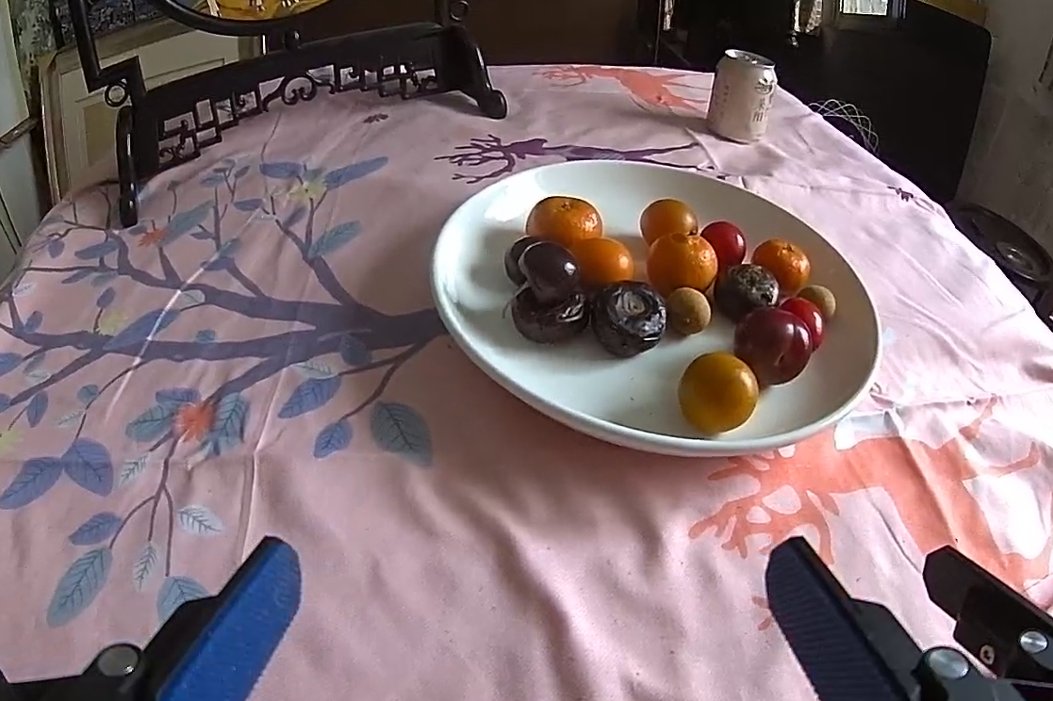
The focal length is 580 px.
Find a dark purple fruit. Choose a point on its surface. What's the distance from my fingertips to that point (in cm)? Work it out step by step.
Where the fingertips would meet: at (530, 527), depth: about 13.1 cm
Dark purple fruit: at (543, 324), depth: about 28.5 cm
Ahead = object depth - fingertip depth = 28.5 - 13.1 = 15.4 cm
Right of the fingertips: about 0.6 cm
Down from the fingertips: about -6.0 cm
Straight-line distance = sqrt(ahead^2 + right^2 + down^2) = sqrt(15.4^2 + 0.6^2 + (-6.0)^2) = 16.5 cm
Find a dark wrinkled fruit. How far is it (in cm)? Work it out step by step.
Pixel: (627, 311)
Edge pixels: (618, 283), (639, 352)
Span in pixels = sqrt((639 - 618)^2 + (352 - 283)^2) = 72 px
True span: about 3.7 cm
Distance from the camera = focal length * true span / span in pixels = 580 * 3.7 / 72 = 29.8 cm
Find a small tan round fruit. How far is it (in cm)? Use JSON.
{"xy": [690, 316], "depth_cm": 29.9}
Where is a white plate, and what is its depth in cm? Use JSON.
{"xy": [601, 396], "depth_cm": 27.3}
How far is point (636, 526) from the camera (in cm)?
23.4
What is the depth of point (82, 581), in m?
0.189
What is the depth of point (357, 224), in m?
0.382
